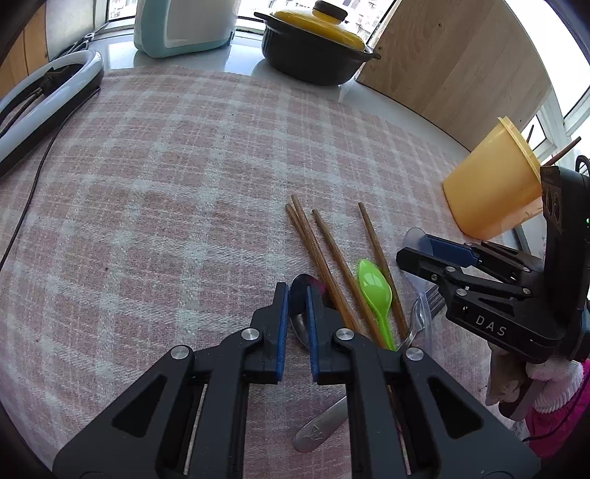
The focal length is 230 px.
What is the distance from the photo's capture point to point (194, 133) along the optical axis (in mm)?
159

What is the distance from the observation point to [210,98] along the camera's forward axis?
0.607 ft

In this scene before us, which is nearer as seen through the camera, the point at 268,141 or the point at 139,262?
the point at 139,262

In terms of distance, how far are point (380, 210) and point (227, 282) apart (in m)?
0.142

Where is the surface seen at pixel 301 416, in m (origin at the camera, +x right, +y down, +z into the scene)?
(0.003, 0.106, 0.099)

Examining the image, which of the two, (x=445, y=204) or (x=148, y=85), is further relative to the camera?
(x=445, y=204)

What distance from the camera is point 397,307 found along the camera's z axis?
14.9 cm

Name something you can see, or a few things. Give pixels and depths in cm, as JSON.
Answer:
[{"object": "steel spoon", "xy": [301, 295], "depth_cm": 11.6}]

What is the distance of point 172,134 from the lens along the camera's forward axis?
15.1 centimetres

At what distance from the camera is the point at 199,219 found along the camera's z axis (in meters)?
0.132

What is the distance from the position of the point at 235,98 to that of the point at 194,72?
0.081m

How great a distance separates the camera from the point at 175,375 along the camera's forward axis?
5.3 cm

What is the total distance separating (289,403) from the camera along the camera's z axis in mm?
101

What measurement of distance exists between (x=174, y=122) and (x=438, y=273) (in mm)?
235

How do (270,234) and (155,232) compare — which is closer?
(155,232)

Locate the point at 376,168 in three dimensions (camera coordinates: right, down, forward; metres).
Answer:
(0.084, -0.066, 0.219)

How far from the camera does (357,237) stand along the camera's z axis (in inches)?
6.67

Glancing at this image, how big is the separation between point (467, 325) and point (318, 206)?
5.13 inches
